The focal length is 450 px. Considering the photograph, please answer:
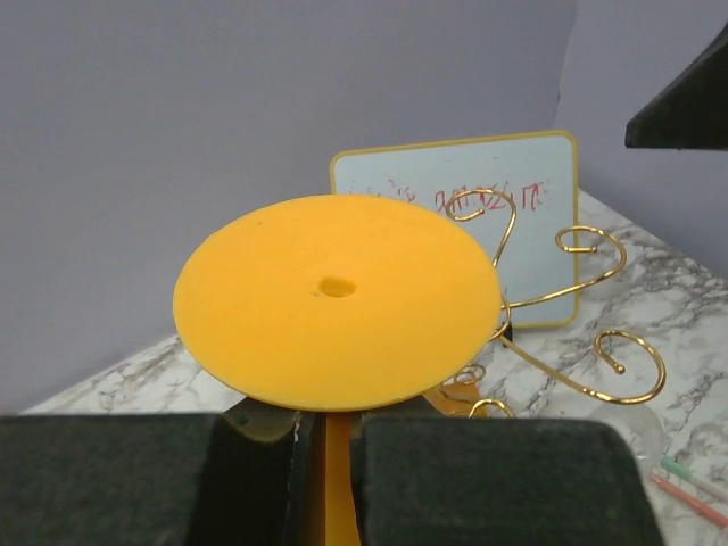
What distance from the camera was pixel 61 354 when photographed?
694mm

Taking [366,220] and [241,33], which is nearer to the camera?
[366,220]

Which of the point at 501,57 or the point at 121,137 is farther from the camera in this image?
the point at 501,57

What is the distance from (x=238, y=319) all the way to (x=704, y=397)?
0.697m

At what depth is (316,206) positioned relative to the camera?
128mm

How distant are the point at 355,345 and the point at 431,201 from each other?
1.905ft

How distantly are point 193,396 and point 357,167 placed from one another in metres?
0.429

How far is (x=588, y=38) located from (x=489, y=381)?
0.624 meters

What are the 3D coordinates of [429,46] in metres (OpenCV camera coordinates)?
(0.094, -0.353, 0.673)

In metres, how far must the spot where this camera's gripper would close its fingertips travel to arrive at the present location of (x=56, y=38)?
0.511

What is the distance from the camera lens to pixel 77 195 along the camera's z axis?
0.560 meters

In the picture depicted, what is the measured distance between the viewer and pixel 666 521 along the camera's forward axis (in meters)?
0.496

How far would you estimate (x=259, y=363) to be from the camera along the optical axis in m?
0.085

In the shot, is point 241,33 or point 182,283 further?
point 241,33

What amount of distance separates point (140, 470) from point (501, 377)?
658 mm

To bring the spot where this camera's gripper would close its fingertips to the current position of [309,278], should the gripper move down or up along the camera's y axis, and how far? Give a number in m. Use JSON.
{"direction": "up", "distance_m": 0.019}

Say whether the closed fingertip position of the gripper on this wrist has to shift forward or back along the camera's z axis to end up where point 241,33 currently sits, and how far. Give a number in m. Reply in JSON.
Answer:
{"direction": "forward", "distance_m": 0.385}

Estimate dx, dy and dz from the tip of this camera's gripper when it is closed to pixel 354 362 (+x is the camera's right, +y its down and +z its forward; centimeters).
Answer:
(0.4, -0.3, -6.3)

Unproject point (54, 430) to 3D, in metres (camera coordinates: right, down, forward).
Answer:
(-0.024, 0.012, 0.033)

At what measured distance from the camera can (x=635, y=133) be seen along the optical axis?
0.687 ft

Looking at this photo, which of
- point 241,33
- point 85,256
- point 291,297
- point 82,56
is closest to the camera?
point 291,297

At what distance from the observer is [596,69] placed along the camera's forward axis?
0.790m

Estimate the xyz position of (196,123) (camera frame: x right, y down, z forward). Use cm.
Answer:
(-22.3, -20.1, 57.5)

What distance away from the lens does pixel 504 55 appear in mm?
757

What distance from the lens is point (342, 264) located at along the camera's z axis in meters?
0.109

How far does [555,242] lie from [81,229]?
2.147 feet

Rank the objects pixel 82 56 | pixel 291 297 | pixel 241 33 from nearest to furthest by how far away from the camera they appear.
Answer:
pixel 291 297 → pixel 82 56 → pixel 241 33
